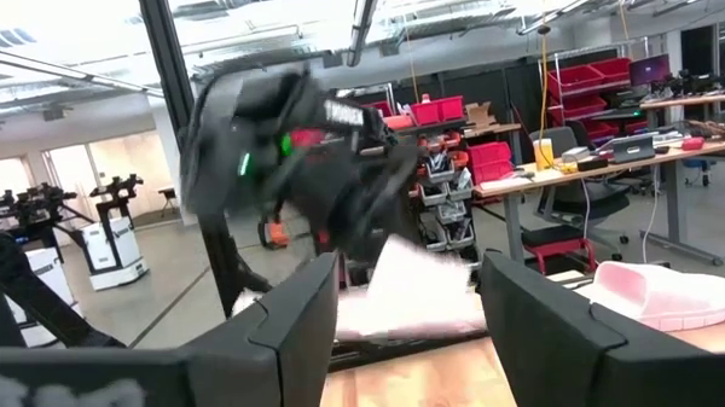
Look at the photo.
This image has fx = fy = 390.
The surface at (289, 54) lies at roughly 4.85 meters from the camera.
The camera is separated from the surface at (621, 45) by 4.60 meters.
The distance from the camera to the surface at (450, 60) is 4.86 meters.
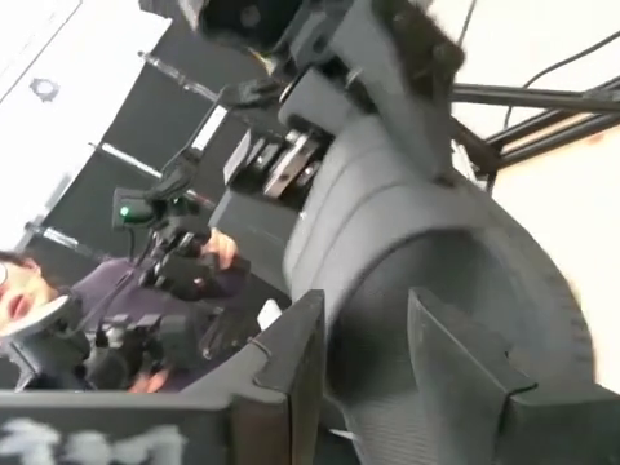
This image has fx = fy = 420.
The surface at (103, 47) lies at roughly 2.30 meters from the camera.
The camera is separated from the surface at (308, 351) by 0.07 meters.
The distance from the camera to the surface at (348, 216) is 0.15 meters.
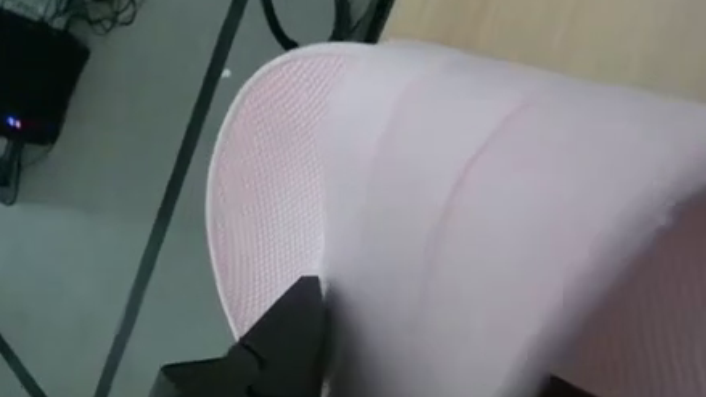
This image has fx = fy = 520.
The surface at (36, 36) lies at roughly 1.88 meters from the camera.
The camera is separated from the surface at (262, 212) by 0.14 meters.
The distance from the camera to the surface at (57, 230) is 1.97 meters.
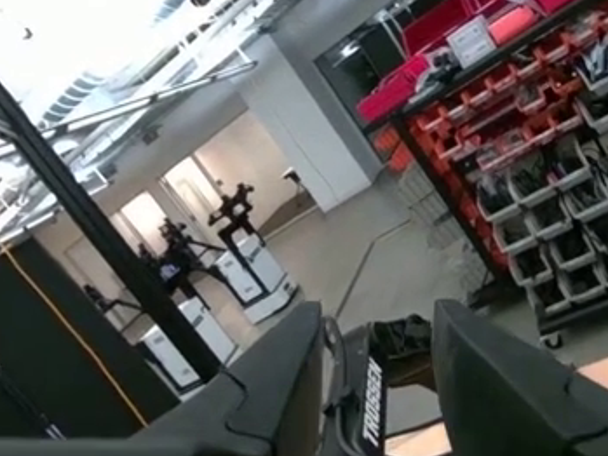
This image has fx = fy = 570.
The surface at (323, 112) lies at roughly 5.49 meters from the camera.
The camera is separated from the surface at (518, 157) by 2.18 meters.
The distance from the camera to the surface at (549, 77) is 2.03 meters.
